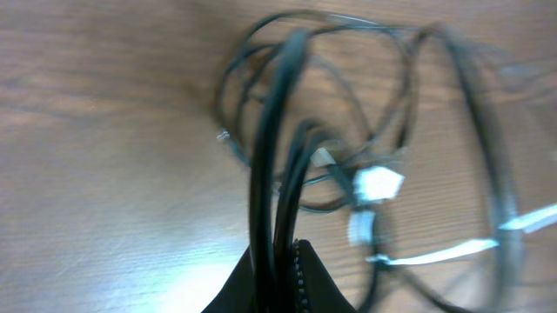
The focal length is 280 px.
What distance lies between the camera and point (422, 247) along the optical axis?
301 mm

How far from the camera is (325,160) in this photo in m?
0.28

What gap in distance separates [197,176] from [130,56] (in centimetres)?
11.3

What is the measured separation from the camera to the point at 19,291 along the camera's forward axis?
0.20 meters

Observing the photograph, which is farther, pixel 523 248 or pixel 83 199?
pixel 523 248

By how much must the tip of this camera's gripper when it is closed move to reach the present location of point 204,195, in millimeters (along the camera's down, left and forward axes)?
(-2, 64, 143)

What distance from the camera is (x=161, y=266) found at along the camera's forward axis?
0.735ft

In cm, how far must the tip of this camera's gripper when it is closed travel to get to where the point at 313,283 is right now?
3.1

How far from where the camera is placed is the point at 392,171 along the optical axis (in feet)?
0.98

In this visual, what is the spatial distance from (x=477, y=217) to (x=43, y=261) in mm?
421

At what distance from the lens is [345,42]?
294mm

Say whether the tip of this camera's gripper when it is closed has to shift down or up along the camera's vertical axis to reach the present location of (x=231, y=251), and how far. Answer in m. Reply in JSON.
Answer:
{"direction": "down", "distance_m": 0.047}

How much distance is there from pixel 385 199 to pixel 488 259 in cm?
15.9

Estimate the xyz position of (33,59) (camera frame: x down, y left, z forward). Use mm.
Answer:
(-73, 186, 210)

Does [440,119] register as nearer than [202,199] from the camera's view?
No

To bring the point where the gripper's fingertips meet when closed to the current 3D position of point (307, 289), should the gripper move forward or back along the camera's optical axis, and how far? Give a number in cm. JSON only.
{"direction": "back", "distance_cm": 3.1}

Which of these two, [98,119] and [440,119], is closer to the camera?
[98,119]

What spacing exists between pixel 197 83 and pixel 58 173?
126mm

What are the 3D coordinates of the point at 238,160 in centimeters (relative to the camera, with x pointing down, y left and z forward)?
(0.3, 3.8, 25.0)

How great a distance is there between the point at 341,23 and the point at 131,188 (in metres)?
0.26

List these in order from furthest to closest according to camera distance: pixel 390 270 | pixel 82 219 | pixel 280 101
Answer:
pixel 390 270, pixel 280 101, pixel 82 219

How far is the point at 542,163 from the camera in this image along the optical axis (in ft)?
1.22

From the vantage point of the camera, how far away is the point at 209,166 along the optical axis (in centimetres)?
24.2

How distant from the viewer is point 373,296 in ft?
0.92

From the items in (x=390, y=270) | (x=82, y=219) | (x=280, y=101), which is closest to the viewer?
(x=82, y=219)

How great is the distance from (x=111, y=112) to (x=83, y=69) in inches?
1.56

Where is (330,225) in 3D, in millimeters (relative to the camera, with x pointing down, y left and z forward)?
(66, -48, 271)
